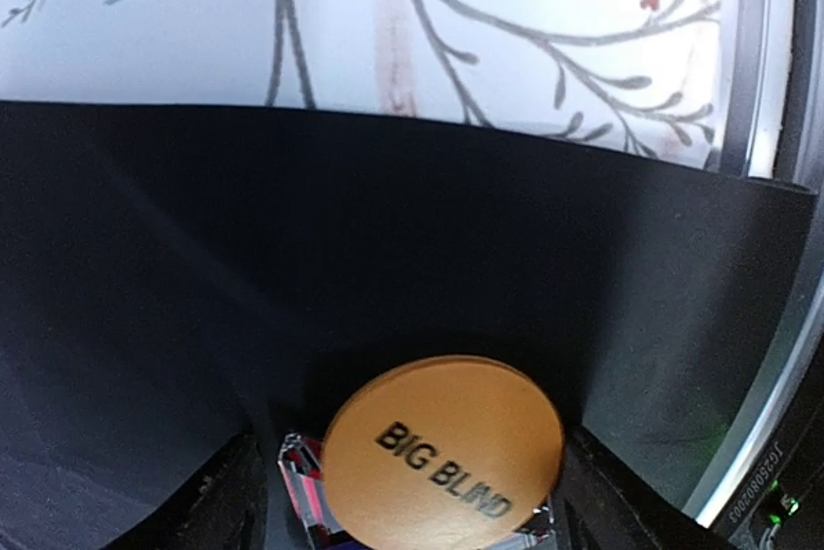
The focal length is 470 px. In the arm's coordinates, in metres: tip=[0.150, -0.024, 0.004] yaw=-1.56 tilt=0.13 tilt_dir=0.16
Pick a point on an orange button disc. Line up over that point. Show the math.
Orange button disc: pixel (444, 452)
Where the gripper would land: (408, 457)
Error right in the image ≈ 0.007 m
Error up in the image ≈ 0.013 m
Image right, in the arm's axes = (cos(yaw), sin(yaw)) = (cos(-1.56), sin(-1.56)) = (0.011, -1.000)
Image up, in the arm's axes = (-sin(yaw), cos(yaw)) = (1.000, 0.011)
Move = error right × image right + error up × image up = 0.007 × (0.011, -1.000) + 0.013 × (1.000, 0.011) = (0.013, -0.007) m
Goal = tip + move = (0.150, -0.024) + (0.013, -0.007) = (0.163, -0.031) m
Distance to move = √(0.013² + (-0.007)²) = 0.015 m
Lined up already (within 0.02 m)? 0.015 < 0.02, so yes
